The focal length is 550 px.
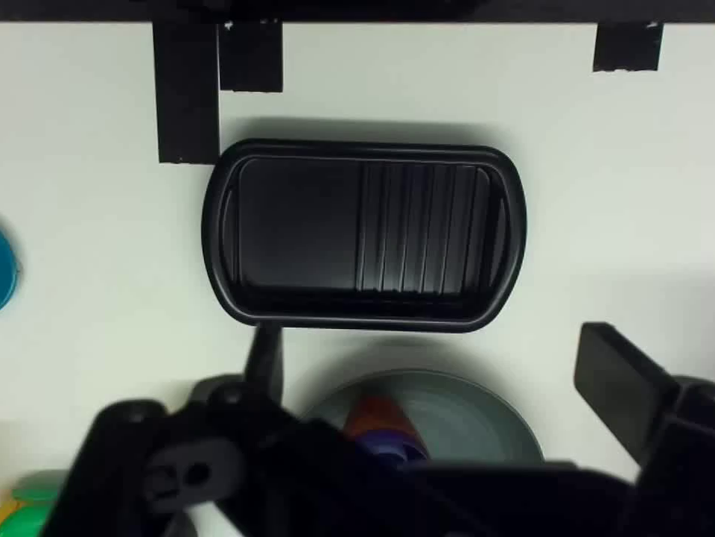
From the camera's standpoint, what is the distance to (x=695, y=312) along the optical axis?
502 millimetres

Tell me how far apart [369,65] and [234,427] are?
37.8cm

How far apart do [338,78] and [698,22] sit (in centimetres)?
27.4

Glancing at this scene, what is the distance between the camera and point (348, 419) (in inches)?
19.09

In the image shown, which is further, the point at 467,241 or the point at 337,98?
the point at 467,241

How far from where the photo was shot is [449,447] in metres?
0.52

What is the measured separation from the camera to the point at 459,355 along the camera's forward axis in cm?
50.8

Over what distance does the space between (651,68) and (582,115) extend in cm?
5.9

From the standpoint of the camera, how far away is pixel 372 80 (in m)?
0.43

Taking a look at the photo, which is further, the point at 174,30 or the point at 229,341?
the point at 229,341

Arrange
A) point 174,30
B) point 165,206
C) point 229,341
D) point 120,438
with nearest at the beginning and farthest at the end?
point 120,438
point 174,30
point 165,206
point 229,341

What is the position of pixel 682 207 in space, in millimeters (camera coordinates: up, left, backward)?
(51, -270, -474)

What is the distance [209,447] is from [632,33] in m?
0.45

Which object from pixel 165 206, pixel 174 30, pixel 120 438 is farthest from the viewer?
pixel 165 206

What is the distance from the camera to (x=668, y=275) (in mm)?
492

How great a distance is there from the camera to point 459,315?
1.565ft

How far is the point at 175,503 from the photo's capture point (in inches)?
4.33

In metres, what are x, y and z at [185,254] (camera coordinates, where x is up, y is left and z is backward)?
(0.012, 0.151, -0.469)

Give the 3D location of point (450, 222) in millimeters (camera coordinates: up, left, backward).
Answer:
(38, -77, -465)

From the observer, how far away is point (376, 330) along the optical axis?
1.632 ft

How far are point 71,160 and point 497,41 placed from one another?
0.36m

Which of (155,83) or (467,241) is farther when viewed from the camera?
(467,241)

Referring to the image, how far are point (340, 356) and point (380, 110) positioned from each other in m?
0.22
